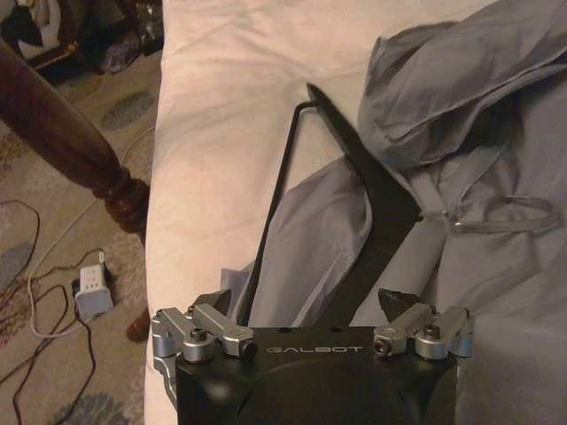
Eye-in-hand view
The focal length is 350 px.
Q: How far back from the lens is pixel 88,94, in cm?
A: about 248.3 cm
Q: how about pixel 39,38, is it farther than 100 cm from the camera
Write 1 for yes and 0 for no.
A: 1
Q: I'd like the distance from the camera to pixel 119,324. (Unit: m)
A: about 1.136 m
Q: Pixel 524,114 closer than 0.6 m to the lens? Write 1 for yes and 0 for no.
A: 1
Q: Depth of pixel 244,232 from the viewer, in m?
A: about 0.338 m
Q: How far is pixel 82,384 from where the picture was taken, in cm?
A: about 104.2 cm
